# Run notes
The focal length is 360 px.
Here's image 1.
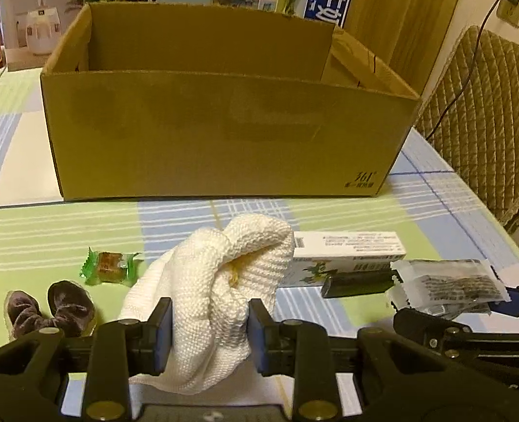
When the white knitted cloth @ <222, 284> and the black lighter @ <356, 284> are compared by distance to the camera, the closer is the white knitted cloth.
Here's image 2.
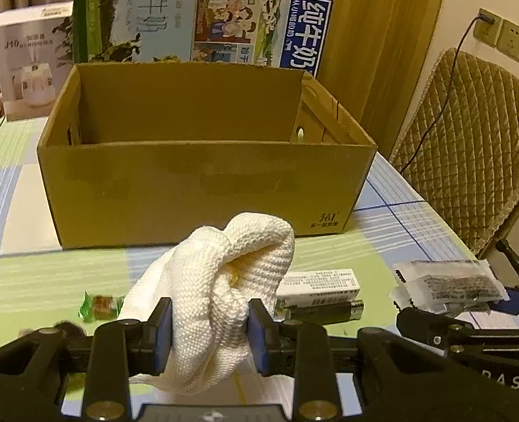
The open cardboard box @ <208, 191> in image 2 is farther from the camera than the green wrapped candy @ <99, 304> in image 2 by 50 millimetres.
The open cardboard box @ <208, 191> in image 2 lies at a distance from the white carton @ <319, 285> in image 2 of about 139 millimetres.
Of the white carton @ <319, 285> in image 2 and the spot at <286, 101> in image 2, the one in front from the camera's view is the white carton @ <319, 285> in image 2.
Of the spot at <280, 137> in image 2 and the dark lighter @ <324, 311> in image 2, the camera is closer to the dark lighter @ <324, 311> in image 2.
